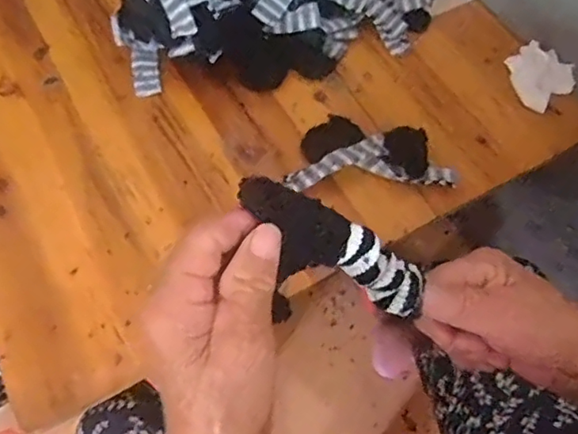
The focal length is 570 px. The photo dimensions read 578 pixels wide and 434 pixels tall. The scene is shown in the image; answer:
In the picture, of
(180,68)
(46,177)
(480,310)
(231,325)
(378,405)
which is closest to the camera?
(231,325)

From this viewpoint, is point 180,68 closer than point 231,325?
No

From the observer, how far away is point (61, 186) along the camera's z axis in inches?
25.94

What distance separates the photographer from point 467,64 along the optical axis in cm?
76.0

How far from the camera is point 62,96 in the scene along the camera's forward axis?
720mm

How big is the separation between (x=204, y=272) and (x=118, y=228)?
0.408 metres

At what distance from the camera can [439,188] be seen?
65.3cm

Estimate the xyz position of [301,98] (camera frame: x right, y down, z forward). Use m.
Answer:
(0.016, -0.152, 0.731)

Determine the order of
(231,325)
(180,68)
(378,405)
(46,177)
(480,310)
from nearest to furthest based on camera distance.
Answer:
(231,325), (480,310), (46,177), (180,68), (378,405)

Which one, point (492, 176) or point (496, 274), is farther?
point (492, 176)

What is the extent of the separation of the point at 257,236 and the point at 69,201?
0.453 m

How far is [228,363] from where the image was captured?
9.44 inches

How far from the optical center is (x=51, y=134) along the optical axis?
0.694 metres

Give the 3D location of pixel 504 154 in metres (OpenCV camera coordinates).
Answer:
(0.263, -0.076, 0.692)

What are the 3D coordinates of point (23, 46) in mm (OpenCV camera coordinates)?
(-351, -226, 751)

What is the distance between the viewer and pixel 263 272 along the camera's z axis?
25.9 centimetres

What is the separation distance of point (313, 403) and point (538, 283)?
2.438 feet

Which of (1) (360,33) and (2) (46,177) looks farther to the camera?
(1) (360,33)

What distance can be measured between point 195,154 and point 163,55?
15.3cm

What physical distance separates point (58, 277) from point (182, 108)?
0.255m

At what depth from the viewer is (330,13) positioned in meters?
0.748

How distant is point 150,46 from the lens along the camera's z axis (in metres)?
0.743

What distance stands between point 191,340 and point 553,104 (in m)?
0.636
